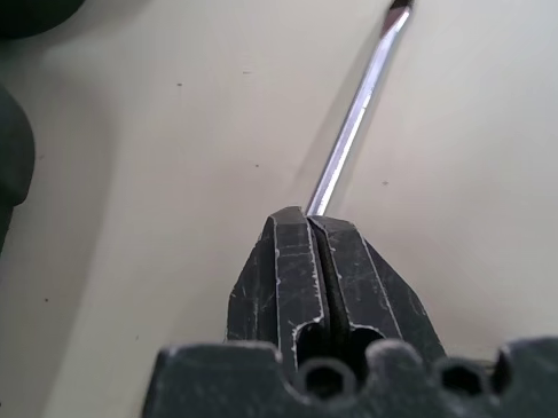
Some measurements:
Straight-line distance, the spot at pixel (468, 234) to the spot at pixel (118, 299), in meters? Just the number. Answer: 0.090
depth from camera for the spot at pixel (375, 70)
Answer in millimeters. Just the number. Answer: 132
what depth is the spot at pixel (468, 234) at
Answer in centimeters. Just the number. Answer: 11.6
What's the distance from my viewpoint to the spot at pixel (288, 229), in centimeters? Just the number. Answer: 9.6
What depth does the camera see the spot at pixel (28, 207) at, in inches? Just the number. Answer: 4.6
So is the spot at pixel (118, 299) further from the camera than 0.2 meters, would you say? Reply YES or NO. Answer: NO.
